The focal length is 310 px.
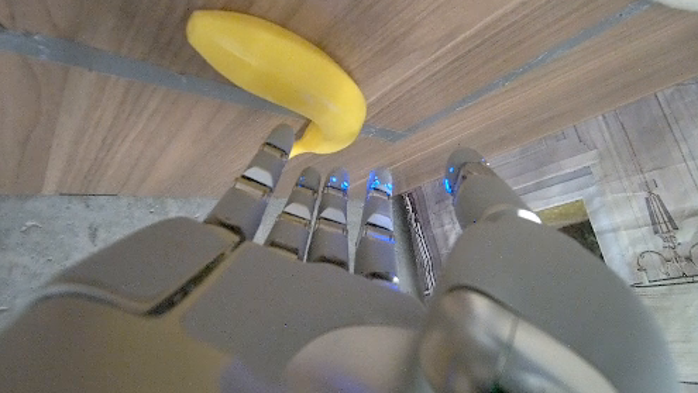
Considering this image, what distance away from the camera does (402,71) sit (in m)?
0.22

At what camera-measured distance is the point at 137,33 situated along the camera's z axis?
151mm

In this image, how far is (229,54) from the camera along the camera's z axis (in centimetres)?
14.9

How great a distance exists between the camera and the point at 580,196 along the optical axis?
1.474ft

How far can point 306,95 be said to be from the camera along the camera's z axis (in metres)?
0.18

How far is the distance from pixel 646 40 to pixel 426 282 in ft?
1.56

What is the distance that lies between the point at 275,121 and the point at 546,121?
34.7cm

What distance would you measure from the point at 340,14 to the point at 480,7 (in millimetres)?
82

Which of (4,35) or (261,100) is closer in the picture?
(4,35)

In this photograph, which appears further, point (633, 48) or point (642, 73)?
point (642, 73)

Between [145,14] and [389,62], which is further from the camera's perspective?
[389,62]

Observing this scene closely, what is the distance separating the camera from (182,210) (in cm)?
39.4

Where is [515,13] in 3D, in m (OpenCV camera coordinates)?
(0.101, -0.103, 0.184)

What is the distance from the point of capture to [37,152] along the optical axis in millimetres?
235

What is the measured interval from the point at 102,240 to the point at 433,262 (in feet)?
1.66

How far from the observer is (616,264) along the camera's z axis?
0.42 meters

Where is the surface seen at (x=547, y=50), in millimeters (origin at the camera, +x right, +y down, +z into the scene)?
(151, -103, 231)
